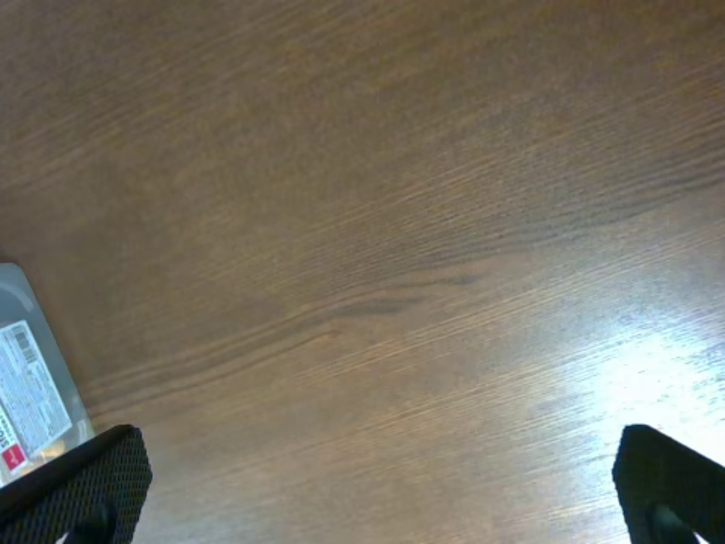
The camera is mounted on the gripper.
Prompt: Looking at this photo, what's the depth of point [289, 206]? Roughly is fine.
Response: 32 centimeters.

Prompt: How far away does point [660, 76] sit from the point where this was shot? Roughly is fine.
Response: 28 centimeters.

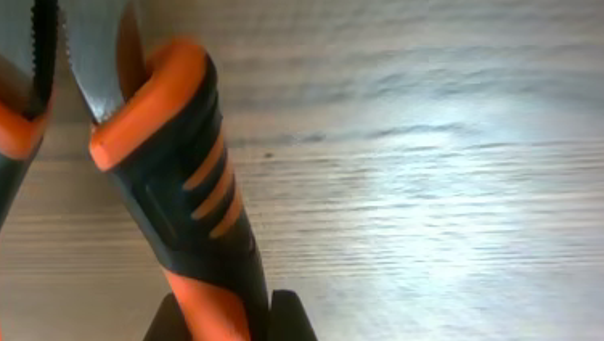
Prompt: Looking at this photo, what's the depth of point [312, 127]? Roughly is fine.
Response: 12 centimeters.

Prompt: How far away does point [8, 60] sit from the point where this was shot? Roughly is fine.
Response: 6 centimeters.

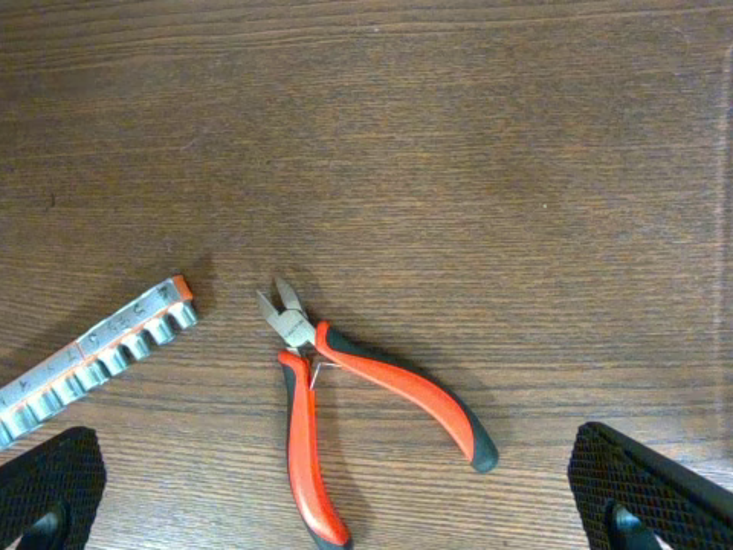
Prompt: Looking at this photo, what's the depth of point [509, 468]? Roughly is fine.
Response: 19 centimeters.

Prompt: How far away does point [544, 251] sit from the point where this was shot? Roughly is fine.
Response: 20 centimeters.

